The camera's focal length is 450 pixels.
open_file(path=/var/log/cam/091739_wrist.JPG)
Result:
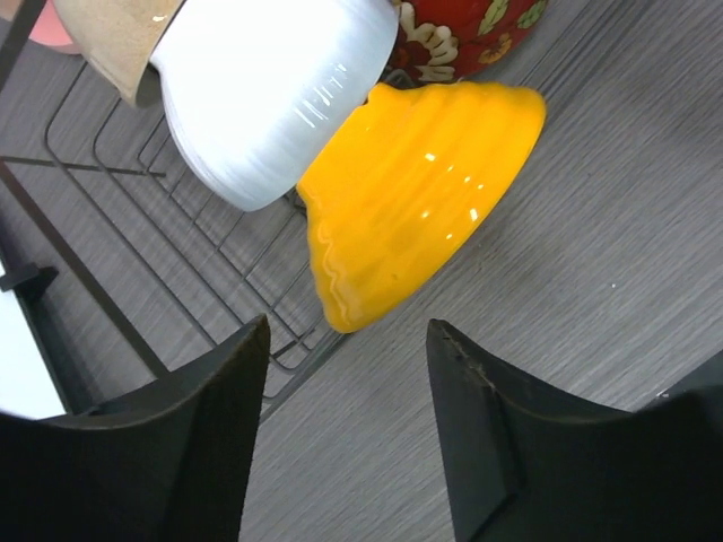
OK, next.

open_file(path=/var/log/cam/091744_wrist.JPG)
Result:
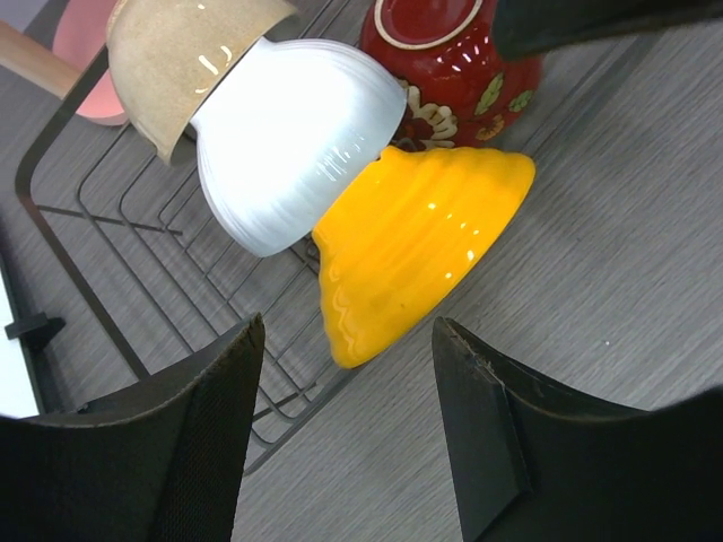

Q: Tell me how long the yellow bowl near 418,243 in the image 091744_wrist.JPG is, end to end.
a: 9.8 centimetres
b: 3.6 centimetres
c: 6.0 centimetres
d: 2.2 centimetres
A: a
